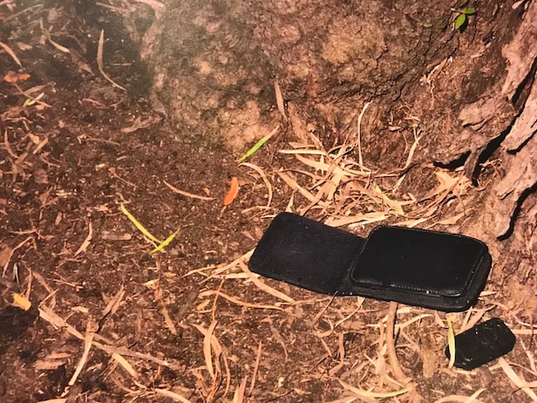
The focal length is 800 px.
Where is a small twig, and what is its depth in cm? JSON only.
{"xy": [392, 344], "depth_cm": 70.7}
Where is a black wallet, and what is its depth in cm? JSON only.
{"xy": [374, 262], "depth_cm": 73.9}
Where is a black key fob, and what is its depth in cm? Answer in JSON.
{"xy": [482, 344], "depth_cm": 69.8}
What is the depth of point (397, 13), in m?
0.719
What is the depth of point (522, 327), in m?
0.706
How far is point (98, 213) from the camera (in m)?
0.770
